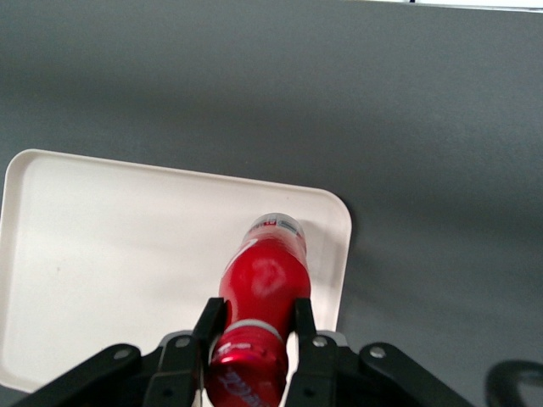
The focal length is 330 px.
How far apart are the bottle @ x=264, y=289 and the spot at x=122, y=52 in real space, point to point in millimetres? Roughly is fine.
320 millimetres.

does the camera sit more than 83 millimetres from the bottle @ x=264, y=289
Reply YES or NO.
YES.

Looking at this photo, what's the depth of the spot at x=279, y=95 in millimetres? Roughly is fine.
320 millimetres.

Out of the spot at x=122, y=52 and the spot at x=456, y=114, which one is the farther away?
The spot at x=122, y=52.

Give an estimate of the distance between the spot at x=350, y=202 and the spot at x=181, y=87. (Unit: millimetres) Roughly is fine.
207 millimetres.

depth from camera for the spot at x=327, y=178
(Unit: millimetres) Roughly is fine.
314 millimetres.

